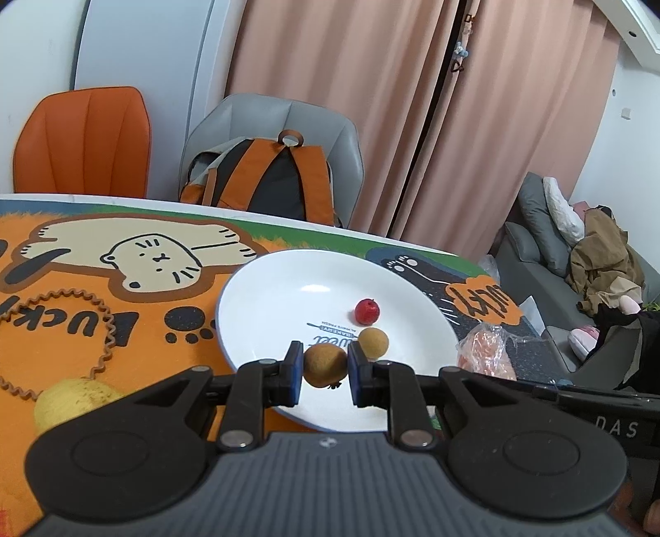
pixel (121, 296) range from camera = 9.6 in.
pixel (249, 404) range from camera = 2.9 in.
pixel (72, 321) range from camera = 7.9 in.
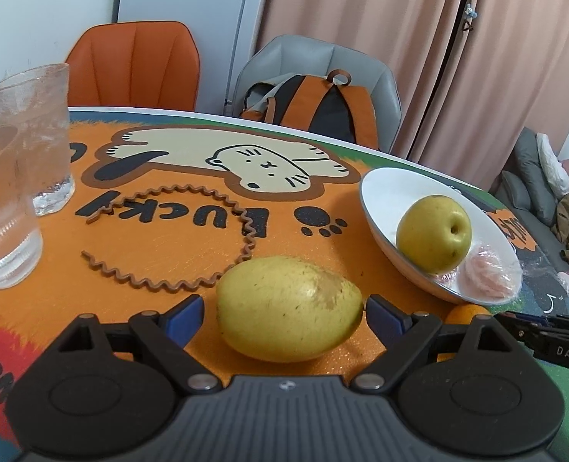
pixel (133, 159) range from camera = 11.6 in.
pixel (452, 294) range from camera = 7.2 in.
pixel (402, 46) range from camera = 46.5 in.
